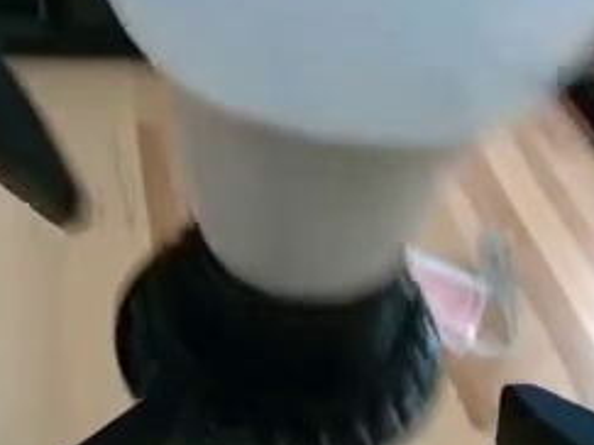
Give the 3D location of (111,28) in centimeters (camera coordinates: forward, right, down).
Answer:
(55.0, -12.6, -13.1)

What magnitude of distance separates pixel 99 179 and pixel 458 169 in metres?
0.231

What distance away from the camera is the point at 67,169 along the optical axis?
0.419 feet

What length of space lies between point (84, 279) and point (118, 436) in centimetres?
33.2

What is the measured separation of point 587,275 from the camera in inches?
18.61

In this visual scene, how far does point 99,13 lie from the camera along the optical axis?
1.783 ft

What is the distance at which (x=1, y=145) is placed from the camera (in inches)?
4.90

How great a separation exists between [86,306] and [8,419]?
0.237 feet

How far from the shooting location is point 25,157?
0.125 meters

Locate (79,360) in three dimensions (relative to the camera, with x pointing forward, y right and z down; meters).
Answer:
(0.368, -0.101, 0.064)

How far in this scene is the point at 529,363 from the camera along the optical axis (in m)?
0.412

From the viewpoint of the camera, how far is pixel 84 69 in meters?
0.547

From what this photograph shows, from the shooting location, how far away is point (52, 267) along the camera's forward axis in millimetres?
409
